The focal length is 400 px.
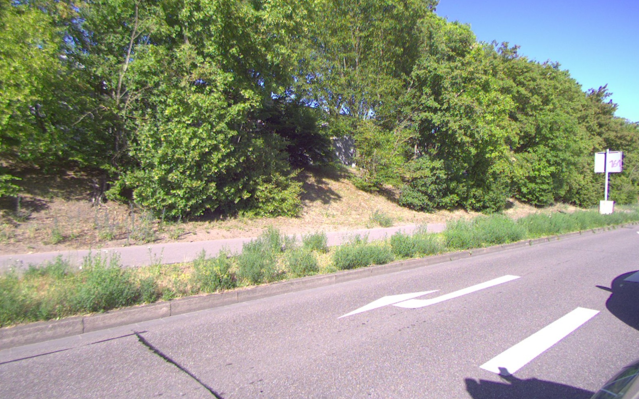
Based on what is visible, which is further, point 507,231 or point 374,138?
point 374,138

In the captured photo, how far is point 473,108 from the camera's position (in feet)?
62.1

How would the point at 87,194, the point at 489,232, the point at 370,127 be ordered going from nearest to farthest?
the point at 87,194 < the point at 489,232 < the point at 370,127

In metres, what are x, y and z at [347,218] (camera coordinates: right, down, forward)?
(0.99, 0.66, 14.47)

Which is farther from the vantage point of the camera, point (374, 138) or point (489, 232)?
point (374, 138)

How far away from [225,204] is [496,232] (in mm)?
7906

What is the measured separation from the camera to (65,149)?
9685 mm

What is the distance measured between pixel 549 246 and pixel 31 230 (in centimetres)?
1397

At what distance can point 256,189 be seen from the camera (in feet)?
40.3

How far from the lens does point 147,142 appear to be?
9.61 m

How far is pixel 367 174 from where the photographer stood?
19024mm

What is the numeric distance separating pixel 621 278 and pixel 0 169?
44.8 feet

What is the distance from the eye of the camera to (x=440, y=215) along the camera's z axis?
18441 mm

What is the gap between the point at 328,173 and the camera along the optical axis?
19242 millimetres

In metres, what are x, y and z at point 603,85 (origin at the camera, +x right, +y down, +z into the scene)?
(27.48, -10.64, 39.98)

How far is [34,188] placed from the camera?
952cm

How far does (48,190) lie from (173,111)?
12.1 feet

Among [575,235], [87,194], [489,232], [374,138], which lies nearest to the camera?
[87,194]

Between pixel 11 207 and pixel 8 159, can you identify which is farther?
pixel 8 159

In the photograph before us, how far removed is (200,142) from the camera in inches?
392

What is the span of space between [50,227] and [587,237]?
17656 millimetres

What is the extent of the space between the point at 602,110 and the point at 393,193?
104ft

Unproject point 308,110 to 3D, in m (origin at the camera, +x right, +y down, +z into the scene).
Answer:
(-0.44, -3.42, 15.73)
